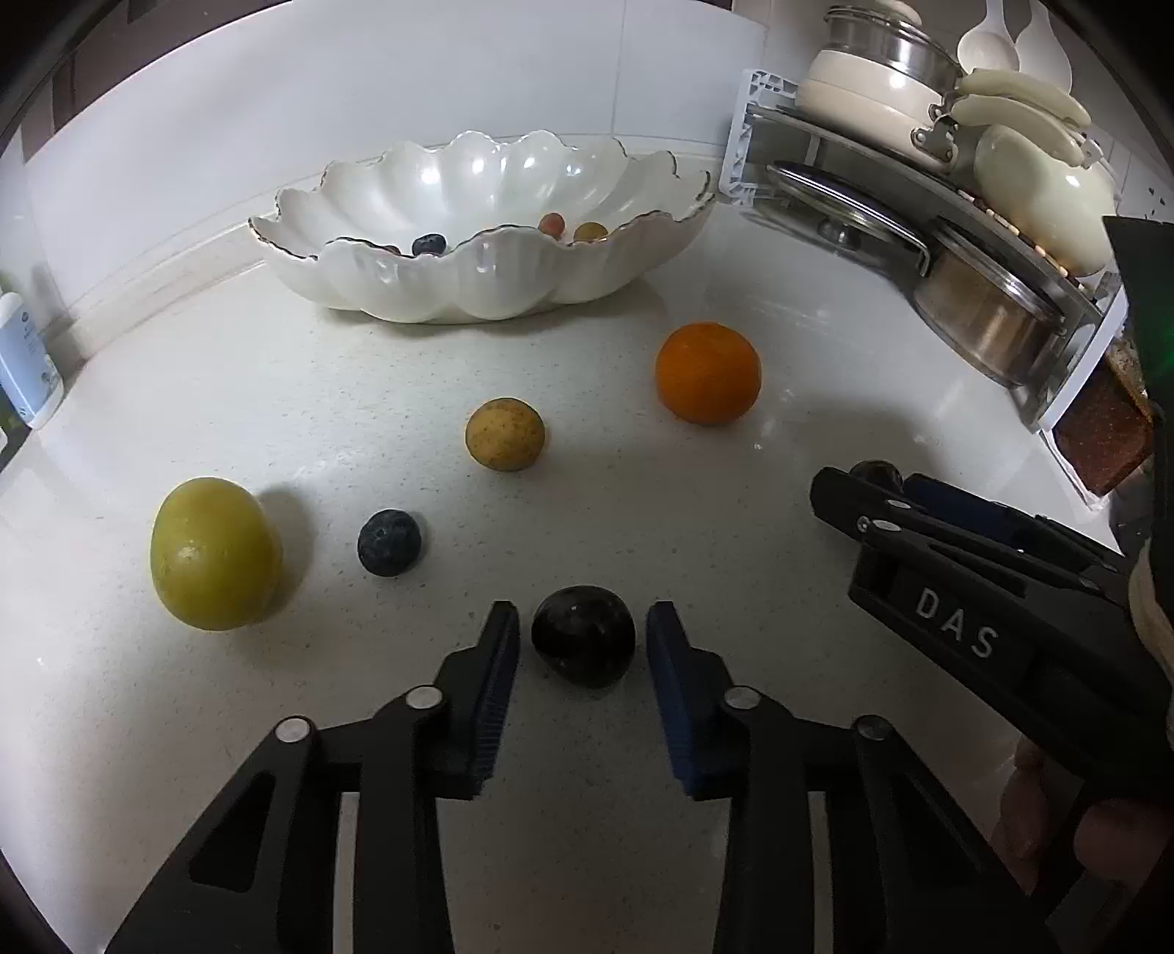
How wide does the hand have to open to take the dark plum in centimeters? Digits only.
2.6
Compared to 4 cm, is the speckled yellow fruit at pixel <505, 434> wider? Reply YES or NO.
NO
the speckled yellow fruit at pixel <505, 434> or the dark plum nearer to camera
dark plum
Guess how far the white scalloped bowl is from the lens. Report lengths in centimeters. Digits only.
16.1
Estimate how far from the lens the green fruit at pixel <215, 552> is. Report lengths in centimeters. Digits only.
9.4
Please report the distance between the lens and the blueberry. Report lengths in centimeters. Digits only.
12.9
